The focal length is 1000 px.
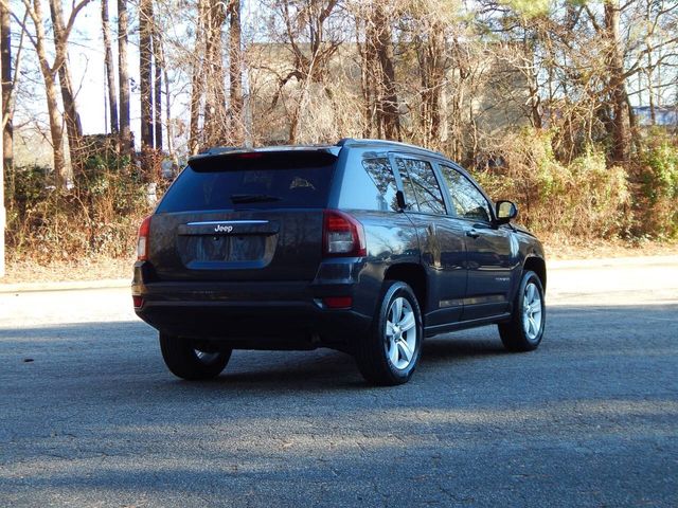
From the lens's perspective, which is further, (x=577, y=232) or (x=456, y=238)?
(x=577, y=232)

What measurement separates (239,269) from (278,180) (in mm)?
758

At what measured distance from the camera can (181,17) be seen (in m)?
24.8

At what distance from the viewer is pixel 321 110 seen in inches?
970

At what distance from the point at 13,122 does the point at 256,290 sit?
116 feet

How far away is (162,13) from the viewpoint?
2448cm

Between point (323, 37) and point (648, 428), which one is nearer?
point (648, 428)

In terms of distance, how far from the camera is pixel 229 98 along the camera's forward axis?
2478 cm

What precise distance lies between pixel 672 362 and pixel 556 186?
19493 millimetres

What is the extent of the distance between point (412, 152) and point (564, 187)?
65.6 ft

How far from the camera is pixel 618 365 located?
8.39 metres

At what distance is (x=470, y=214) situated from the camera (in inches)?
355

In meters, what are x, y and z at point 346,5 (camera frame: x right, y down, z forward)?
(0.20, -6.26, 25.14)

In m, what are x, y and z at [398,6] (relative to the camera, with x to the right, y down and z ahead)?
(1.53, -6.33, 25.53)

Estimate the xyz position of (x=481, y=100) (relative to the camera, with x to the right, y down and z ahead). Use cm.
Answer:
(413, -447, 2891)

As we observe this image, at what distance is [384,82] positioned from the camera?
26.4 m

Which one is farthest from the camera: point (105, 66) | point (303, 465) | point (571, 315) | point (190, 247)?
point (105, 66)

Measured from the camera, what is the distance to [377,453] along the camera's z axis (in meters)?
5.39

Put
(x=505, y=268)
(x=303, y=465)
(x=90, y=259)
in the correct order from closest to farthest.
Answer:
(x=303, y=465), (x=505, y=268), (x=90, y=259)

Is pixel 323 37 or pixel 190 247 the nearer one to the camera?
pixel 190 247

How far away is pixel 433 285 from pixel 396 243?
0.73 m

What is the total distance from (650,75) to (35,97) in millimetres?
21420

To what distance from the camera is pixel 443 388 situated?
7.39 metres
